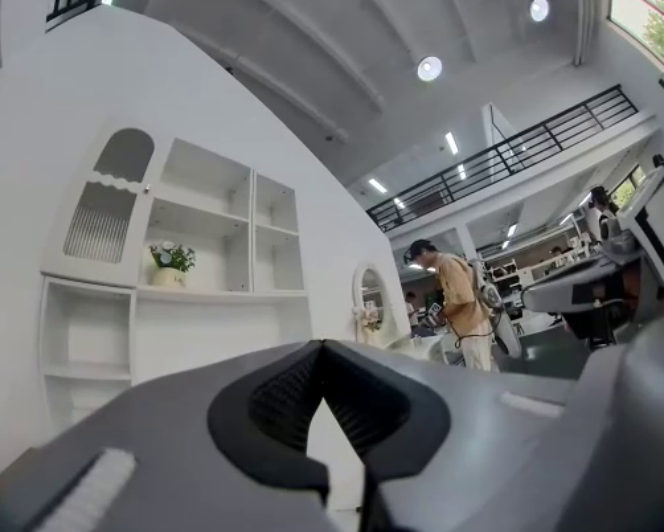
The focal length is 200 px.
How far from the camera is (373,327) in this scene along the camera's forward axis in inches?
59.05

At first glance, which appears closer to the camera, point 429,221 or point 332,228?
point 332,228

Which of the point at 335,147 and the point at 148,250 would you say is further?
the point at 335,147

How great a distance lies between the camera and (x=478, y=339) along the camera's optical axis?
4.112ft

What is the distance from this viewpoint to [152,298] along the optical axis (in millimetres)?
592

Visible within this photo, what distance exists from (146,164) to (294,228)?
0.734m

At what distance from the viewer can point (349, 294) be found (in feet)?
5.450

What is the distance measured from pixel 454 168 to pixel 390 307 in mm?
3884

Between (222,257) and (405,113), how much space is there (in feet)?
18.457

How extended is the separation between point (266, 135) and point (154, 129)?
1.072m

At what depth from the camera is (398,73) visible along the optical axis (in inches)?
131.14

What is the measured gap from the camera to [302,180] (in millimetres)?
1613

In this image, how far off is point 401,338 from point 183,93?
2.626 meters

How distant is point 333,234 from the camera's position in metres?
1.739

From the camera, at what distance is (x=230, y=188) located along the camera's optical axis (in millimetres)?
976

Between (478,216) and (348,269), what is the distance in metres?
3.371

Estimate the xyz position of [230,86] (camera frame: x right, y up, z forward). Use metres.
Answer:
(-0.873, 1.535, 1.205)

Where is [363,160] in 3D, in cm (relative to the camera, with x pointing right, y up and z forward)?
(92.6, 303.7, 527.9)

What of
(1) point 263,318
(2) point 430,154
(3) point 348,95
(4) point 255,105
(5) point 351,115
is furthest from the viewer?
(2) point 430,154

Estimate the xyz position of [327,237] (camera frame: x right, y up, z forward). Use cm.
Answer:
(-3.8, 23.7, 164.7)

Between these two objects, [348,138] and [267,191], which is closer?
[267,191]

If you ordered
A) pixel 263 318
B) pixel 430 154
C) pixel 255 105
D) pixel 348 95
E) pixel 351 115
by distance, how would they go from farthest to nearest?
pixel 430 154
pixel 351 115
pixel 348 95
pixel 255 105
pixel 263 318

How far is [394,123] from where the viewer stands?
14.507 feet
